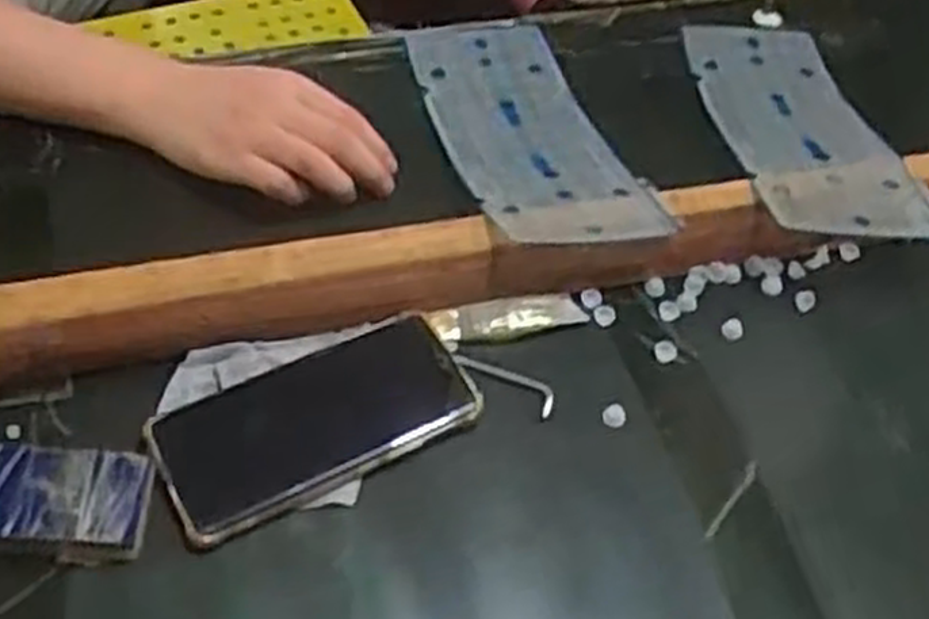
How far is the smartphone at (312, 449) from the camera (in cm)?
56.4
